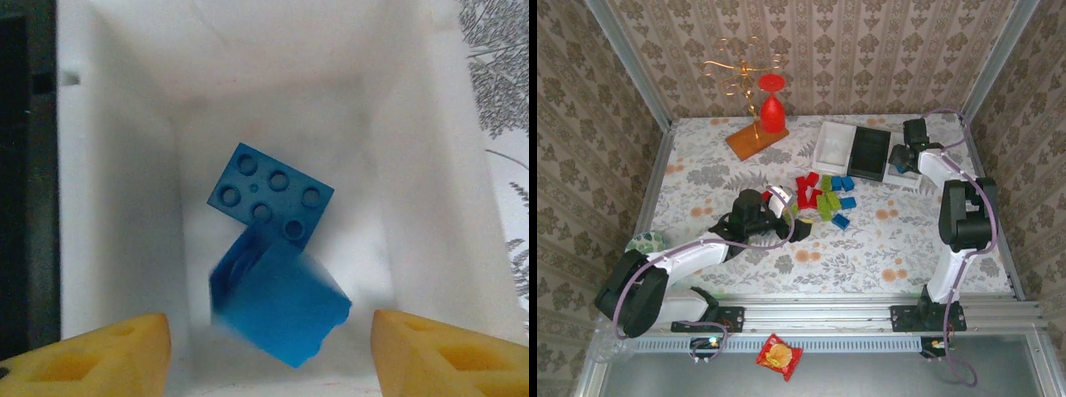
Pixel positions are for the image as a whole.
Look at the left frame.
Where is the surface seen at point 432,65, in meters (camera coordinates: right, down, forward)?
(0.048, -0.038, 0.097)

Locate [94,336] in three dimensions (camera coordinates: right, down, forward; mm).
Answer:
(-38, 31, 76)

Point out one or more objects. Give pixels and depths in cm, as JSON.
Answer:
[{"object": "white tray", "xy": [114, 207], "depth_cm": 11.3}, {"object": "blurred blue brick", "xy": [276, 314], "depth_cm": 12.0}]

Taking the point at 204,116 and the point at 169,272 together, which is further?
the point at 204,116

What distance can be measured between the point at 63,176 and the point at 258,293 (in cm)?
7.2

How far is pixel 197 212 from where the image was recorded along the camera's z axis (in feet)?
0.568

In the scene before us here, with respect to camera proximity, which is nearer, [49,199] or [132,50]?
[49,199]

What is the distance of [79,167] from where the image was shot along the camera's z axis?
0.335 feet

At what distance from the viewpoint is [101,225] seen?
0.105m

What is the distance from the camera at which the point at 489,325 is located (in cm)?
8.5

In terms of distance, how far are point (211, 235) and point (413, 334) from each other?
0.373ft

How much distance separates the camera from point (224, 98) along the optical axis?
0.176 meters

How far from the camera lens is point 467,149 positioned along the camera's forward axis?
0.092 m

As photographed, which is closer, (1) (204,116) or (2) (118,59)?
(2) (118,59)

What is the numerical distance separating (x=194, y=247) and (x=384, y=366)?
10.9 centimetres

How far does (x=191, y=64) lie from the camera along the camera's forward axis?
0.493 feet

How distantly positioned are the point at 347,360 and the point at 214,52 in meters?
0.149

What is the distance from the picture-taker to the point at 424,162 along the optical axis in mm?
107
